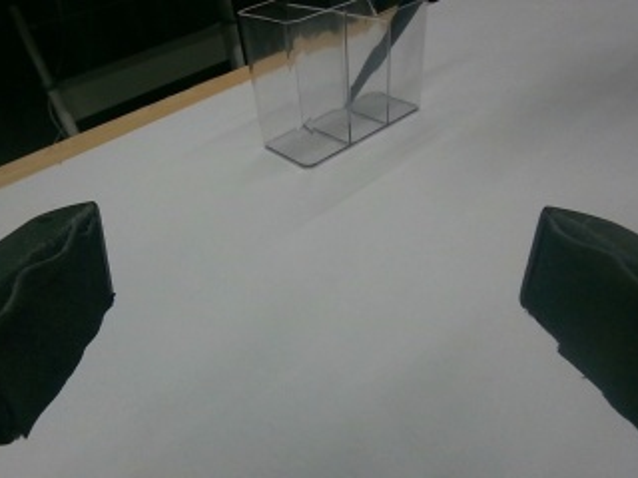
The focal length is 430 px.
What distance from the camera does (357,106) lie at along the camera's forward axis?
0.32 meters

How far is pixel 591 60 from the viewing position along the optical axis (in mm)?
420

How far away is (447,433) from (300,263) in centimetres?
11.4

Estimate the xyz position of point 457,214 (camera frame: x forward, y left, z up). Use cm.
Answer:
(26.5, -8.2, 1.5)

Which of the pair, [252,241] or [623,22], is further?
[623,22]

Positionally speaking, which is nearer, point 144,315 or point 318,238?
point 144,315

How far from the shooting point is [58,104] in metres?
1.45

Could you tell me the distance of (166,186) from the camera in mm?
323

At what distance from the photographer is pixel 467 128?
1.128ft

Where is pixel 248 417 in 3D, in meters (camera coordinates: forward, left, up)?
(0.176, 0.029, -0.073)

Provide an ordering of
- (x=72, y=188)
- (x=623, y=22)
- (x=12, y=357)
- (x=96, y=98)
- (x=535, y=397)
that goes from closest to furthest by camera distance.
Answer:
(x=12, y=357), (x=535, y=397), (x=72, y=188), (x=623, y=22), (x=96, y=98)

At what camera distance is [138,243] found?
0.27m

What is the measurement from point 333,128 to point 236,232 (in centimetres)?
10.8

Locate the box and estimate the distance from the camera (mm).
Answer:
[337,76], 295 mm

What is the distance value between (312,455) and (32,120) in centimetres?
183.1

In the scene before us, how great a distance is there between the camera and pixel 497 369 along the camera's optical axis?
18.5 centimetres

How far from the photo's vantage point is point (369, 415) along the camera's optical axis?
0.568ft

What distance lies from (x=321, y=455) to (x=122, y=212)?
222 millimetres
